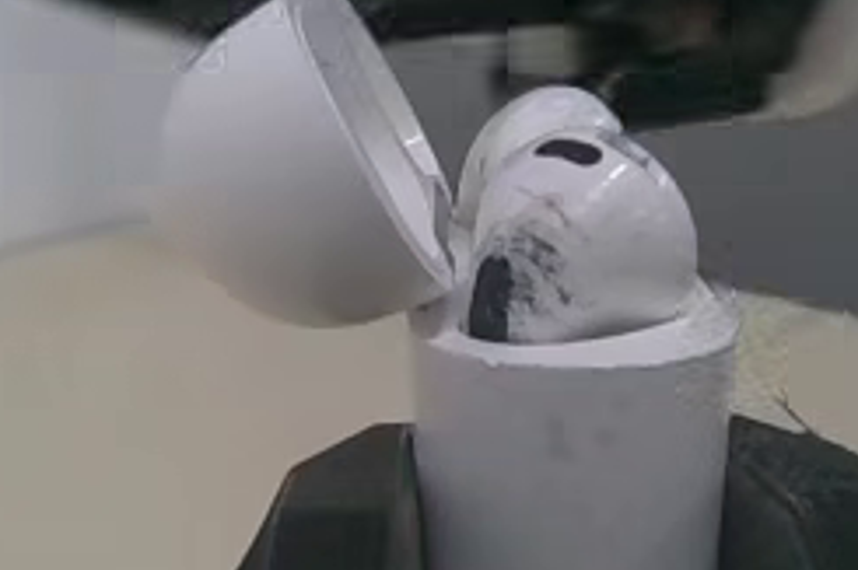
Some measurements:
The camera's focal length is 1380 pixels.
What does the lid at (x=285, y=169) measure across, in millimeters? Roughly 18mm.
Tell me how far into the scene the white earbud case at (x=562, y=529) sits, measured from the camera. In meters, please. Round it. Roughly 0.08m.
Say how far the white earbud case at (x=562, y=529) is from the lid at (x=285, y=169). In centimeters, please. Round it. Roughly 3cm.
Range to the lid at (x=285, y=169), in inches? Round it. Roughly 3in.
